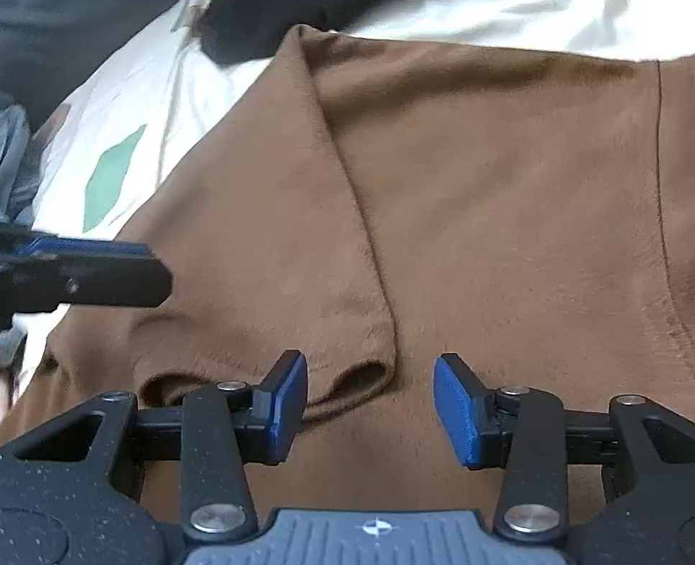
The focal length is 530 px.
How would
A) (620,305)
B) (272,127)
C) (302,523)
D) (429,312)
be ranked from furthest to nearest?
(272,127), (429,312), (620,305), (302,523)

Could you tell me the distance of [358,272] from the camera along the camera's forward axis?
0.20 meters

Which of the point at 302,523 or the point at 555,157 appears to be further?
the point at 555,157

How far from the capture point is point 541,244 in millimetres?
175

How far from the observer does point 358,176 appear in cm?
23.2

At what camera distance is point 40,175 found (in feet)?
1.48

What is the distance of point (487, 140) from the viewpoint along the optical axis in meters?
0.21

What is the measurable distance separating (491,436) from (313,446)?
0.10 m

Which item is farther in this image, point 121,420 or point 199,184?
point 199,184

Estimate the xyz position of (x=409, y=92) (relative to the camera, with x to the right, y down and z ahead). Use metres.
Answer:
(0.028, -0.089, 0.237)

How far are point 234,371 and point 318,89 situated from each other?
0.15 m

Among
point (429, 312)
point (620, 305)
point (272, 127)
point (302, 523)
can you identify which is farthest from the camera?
point (272, 127)

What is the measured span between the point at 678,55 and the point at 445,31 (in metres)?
0.12

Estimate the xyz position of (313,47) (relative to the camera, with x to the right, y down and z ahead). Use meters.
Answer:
(-0.020, -0.127, 0.270)

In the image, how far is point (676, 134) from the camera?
15.9cm

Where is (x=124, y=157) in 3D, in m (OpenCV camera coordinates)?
(-0.159, -0.085, 0.346)

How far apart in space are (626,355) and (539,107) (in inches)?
4.39

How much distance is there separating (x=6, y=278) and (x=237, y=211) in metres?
0.11

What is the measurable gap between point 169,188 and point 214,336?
10.8cm

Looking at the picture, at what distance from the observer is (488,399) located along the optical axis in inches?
4.00

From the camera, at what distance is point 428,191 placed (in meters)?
0.21

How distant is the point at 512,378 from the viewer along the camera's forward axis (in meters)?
0.16
